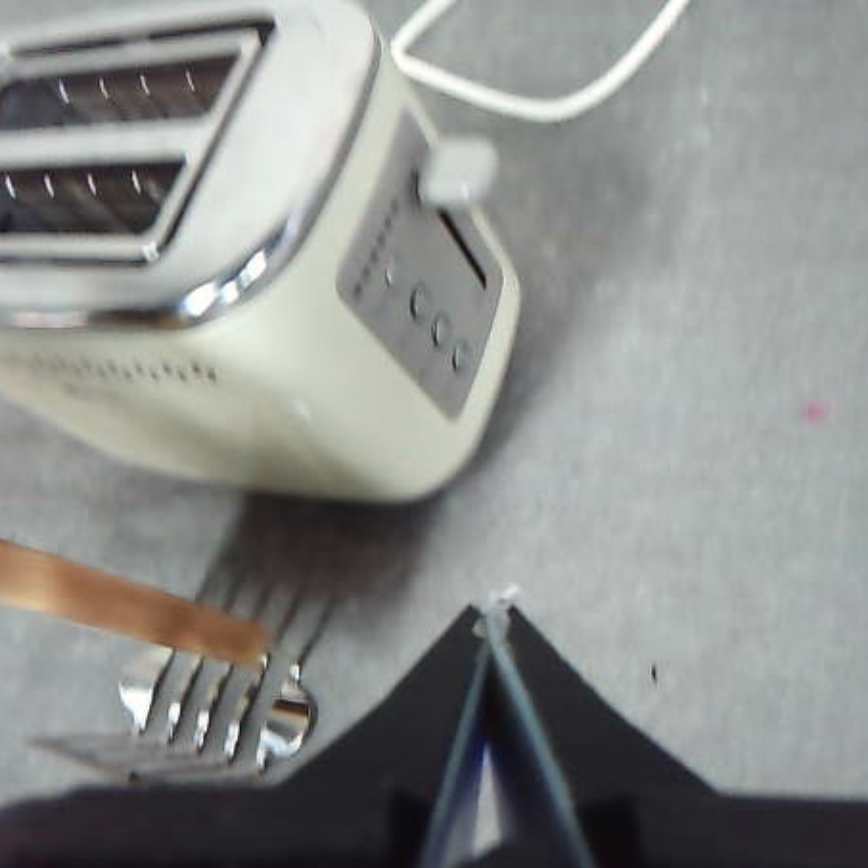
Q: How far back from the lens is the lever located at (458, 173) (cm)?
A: 32 cm from the camera.
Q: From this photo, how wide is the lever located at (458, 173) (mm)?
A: Something like 30 mm.
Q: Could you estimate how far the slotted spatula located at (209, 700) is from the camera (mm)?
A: Somewhere near 425 mm.
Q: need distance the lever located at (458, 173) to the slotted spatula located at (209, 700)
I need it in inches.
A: Roughly 11 in.
